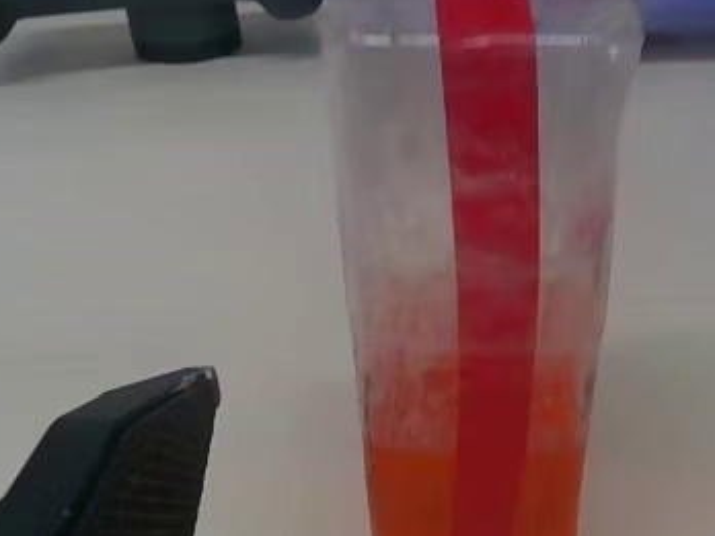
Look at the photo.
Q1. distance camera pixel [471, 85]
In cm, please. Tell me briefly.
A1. Maybe 11.1 cm.

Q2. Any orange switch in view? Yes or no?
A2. no

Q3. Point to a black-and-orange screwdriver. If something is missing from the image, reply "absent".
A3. absent

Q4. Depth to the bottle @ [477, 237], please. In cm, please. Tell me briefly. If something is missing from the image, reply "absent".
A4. About 12.1 cm from the camera.

